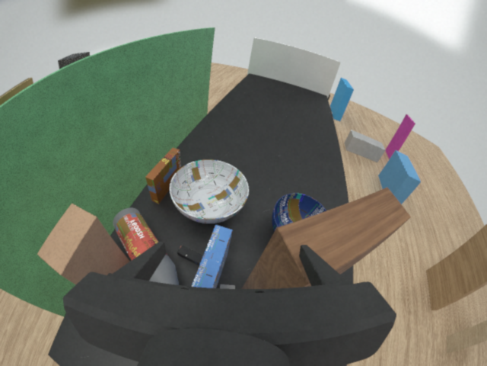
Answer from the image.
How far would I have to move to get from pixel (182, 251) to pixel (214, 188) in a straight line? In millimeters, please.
177 mm
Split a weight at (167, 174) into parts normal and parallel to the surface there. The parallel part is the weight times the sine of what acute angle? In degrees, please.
90 deg
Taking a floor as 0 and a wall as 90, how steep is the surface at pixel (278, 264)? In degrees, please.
90 deg
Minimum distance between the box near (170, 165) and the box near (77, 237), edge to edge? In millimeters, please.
150 mm
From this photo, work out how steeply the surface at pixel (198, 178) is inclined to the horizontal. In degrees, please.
47 deg
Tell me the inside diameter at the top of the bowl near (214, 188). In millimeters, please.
159 mm
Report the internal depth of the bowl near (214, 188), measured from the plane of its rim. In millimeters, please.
57 mm
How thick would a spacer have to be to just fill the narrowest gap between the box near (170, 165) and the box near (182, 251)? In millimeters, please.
123 mm
